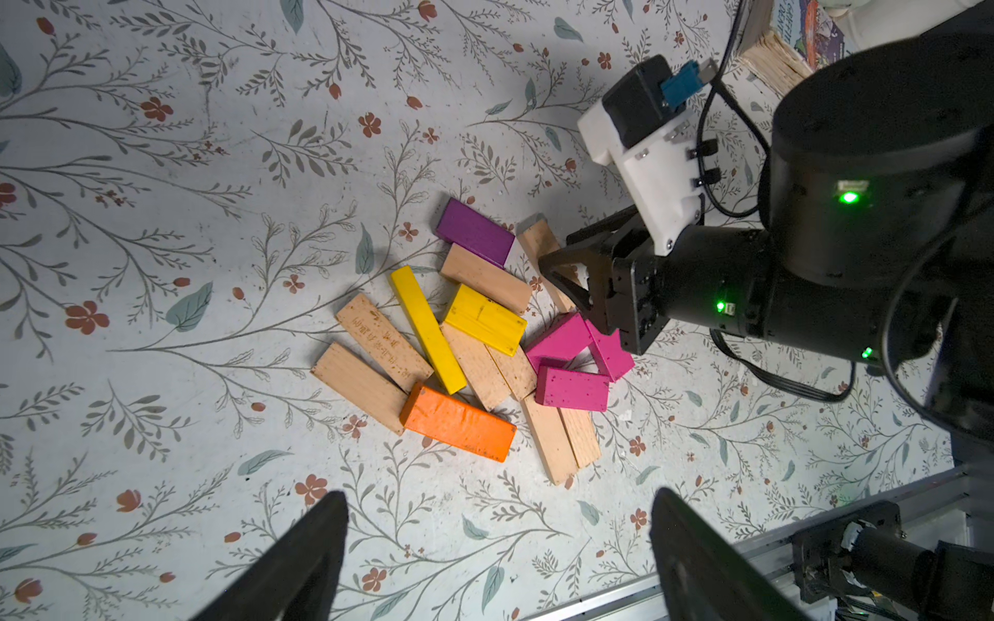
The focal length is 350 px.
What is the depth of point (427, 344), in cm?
24.1
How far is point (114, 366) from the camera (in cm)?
20.7
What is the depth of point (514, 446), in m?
0.29
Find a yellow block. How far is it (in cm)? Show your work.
Pixel: (478, 315)
Opposite edges: (452, 302), (521, 339)
Size in the image = √((521 − 452)² + (339 − 302)²) = 78 px
Real size ≈ 5.8 cm
Distance = focal length × real size / size in the image = 350 × 5.8 / 78 = 26.0 cm
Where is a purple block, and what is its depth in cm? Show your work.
Pixel: (464, 227)
Opposite edges: (442, 215), (509, 248)
Size in the image = √((509 − 442)² + (248 − 215)²) = 75 px
Real size ≈ 5.8 cm
Distance = focal length × real size / size in the image = 350 × 5.8 / 75 = 27.1 cm
